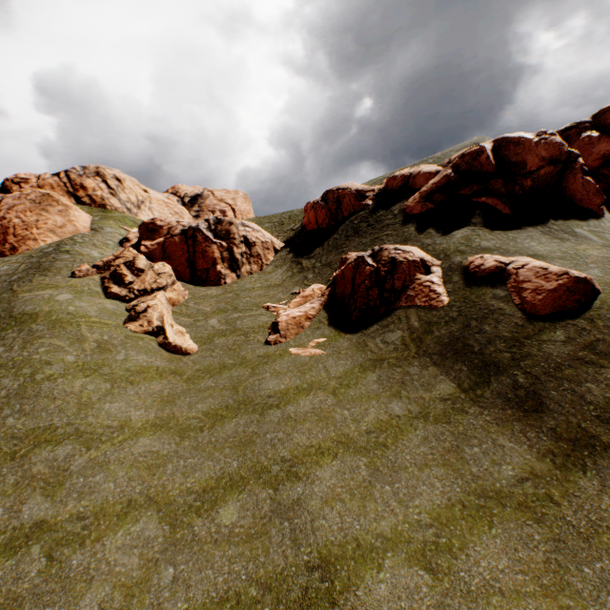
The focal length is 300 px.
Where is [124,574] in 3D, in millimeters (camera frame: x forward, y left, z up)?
(7656, 4534, -6759)

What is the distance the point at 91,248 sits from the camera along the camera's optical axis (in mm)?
25453

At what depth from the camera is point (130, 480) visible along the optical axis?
32.2 ft

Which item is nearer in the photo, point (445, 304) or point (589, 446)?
point (589, 446)

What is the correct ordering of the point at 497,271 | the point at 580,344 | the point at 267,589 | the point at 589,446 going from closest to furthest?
1. the point at 267,589
2. the point at 589,446
3. the point at 580,344
4. the point at 497,271

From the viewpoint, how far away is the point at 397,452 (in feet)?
31.9

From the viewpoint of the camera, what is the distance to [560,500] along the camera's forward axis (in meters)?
7.70

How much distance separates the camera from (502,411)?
10000 mm

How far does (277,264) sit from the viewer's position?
27312 millimetres

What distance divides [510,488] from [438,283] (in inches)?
372

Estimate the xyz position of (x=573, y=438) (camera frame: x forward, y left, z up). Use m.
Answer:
(8.64, -7.60, -3.79)

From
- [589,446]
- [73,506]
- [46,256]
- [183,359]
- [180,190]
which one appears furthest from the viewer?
[180,190]

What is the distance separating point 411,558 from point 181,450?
7.84 m

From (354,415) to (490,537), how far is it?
500 cm

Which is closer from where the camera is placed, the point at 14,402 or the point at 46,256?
the point at 14,402

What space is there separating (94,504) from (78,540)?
3.08 ft

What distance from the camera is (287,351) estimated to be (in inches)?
619

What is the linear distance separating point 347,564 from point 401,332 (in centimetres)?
944

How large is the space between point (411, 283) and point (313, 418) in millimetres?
8857

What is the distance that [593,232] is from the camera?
17.4 metres

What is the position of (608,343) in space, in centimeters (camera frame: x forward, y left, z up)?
(1018, -1013, -129)

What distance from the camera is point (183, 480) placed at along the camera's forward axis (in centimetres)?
978

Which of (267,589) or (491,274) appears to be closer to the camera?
(267,589)
